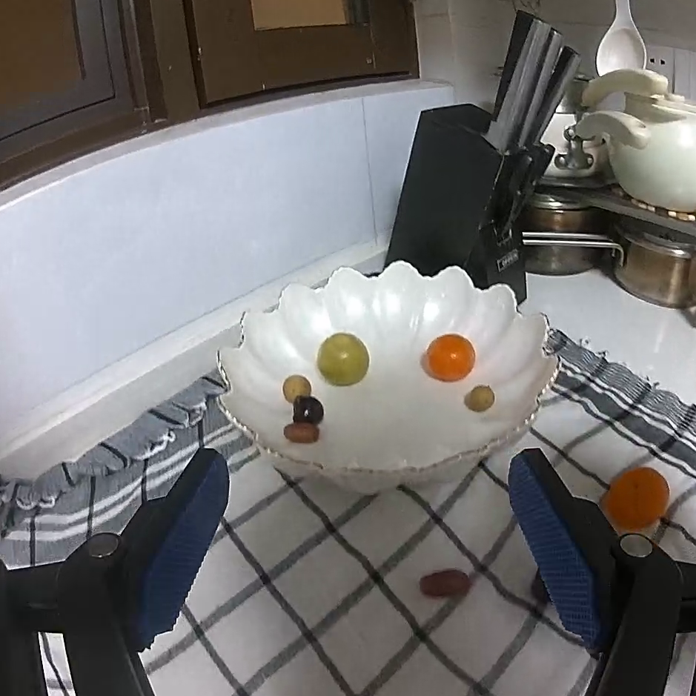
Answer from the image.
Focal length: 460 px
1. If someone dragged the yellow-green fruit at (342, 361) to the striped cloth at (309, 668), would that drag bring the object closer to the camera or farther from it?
closer
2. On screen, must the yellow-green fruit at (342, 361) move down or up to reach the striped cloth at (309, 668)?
down
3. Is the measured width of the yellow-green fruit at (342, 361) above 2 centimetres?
yes
